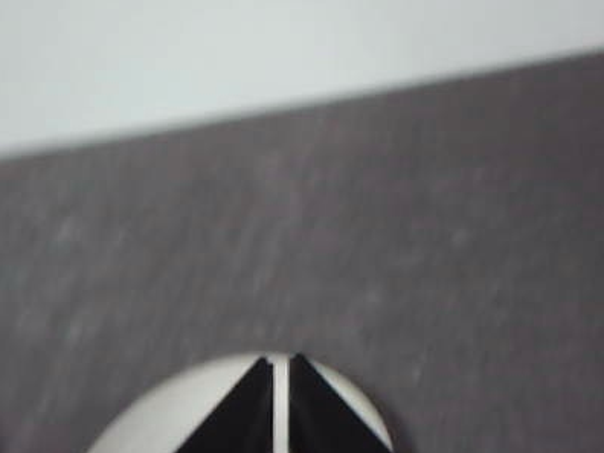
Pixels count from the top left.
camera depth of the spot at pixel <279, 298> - 543 mm
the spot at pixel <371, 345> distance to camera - 480 mm
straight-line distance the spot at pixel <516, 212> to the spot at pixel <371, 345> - 168 mm
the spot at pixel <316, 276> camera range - 551 mm
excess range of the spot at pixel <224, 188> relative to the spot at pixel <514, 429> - 295 mm
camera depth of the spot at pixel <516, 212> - 550 mm
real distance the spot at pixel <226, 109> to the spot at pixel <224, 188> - 169 mm
